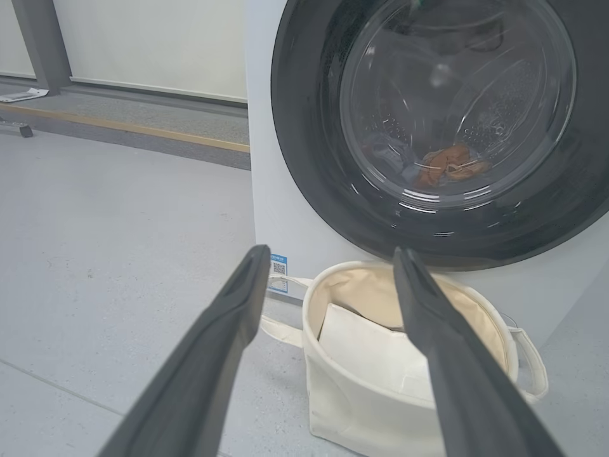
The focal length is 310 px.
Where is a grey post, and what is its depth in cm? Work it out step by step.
Position in the image: (40, 42)
Endpoints: (26, 49), (62, 38)
Span in the image = √((62 - 26)² + (49 - 38)²) = 38 px
Real span ≈ 17.3 cm
Depth = focal length × real span / span in the image = 310 × 17.3 / 38 = 141.1 cm
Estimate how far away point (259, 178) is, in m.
0.55
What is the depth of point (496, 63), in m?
0.40
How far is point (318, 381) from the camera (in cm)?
41.1
